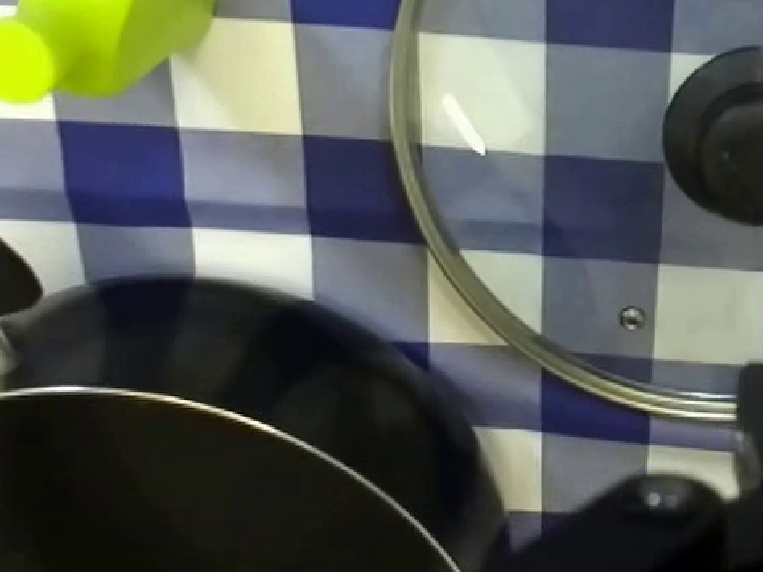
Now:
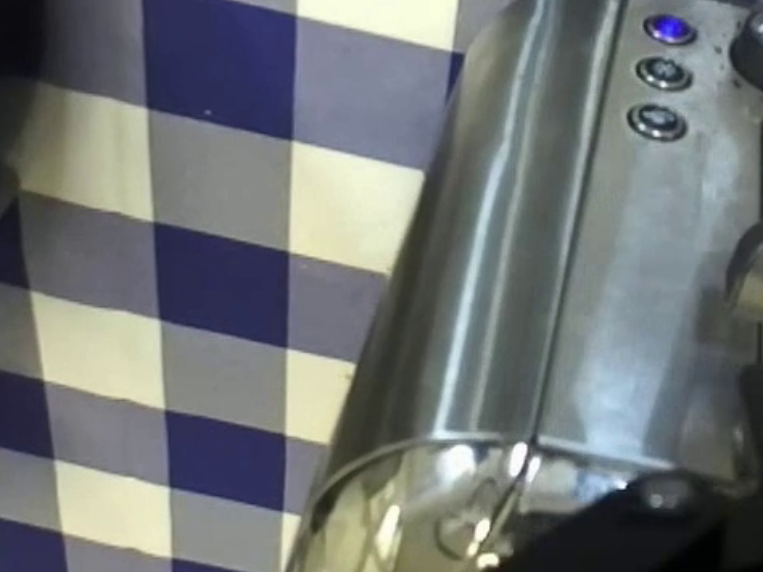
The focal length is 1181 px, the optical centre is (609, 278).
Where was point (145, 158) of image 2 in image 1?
out of view
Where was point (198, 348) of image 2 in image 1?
out of view
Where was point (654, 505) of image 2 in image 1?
on the gripper
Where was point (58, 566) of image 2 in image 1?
out of view
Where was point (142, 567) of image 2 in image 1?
out of view
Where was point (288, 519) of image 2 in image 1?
out of view
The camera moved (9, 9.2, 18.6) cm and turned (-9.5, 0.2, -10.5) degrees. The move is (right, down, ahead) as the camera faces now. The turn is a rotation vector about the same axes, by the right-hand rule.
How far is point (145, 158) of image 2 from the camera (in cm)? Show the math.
Match in image 1: out of view, so can't triangulate
Estimated depth ≈ 36.3 cm
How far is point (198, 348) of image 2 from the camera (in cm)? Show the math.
Match in image 1: out of view, so can't triangulate
Estimated depth ≈ 40.8 cm
